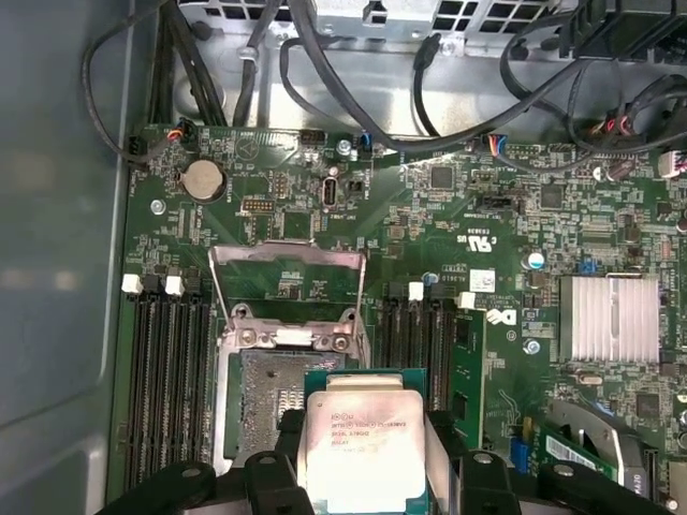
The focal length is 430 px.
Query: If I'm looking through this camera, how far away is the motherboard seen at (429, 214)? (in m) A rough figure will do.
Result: Roughly 0.22 m from the viewpoint.
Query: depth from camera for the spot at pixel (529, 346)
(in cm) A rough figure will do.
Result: About 22 cm.
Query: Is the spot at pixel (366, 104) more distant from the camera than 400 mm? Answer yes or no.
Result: no
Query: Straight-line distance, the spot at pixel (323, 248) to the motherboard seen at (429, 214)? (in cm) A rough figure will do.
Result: Best guess: 6 cm.
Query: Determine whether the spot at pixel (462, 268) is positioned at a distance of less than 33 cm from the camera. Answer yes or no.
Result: yes
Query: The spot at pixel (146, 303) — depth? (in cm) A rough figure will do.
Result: Around 21 cm.
